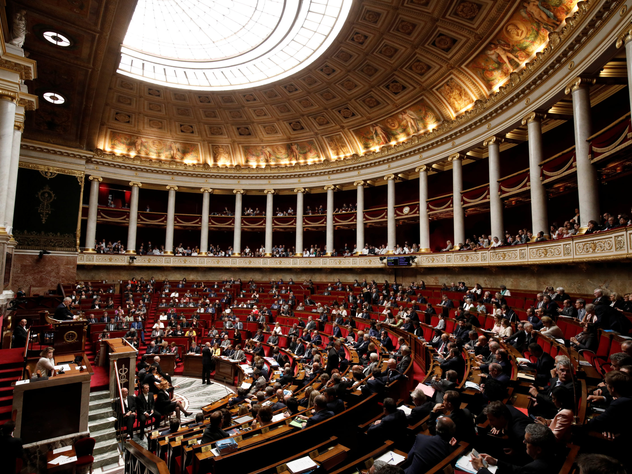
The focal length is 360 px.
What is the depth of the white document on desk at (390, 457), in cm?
390.2
